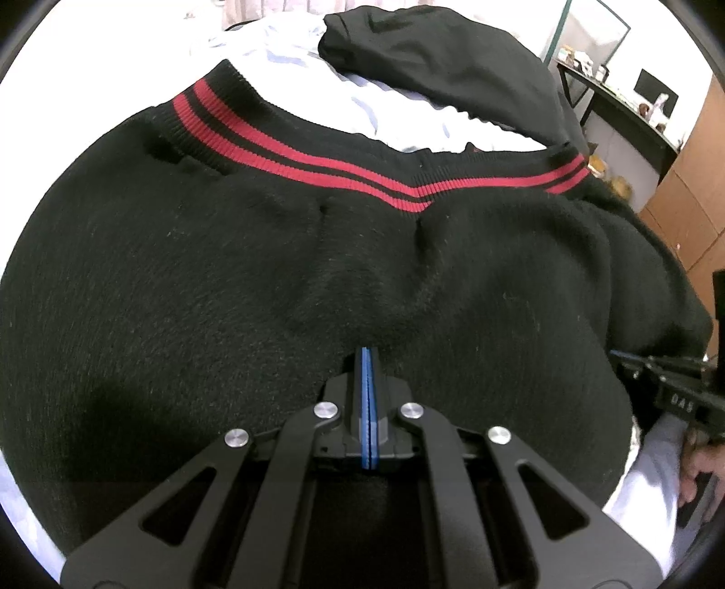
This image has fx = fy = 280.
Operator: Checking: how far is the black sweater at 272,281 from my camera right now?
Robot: 120 mm.
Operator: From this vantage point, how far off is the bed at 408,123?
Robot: 290 mm.
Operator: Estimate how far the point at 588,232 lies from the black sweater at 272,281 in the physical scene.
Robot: 193 mm.
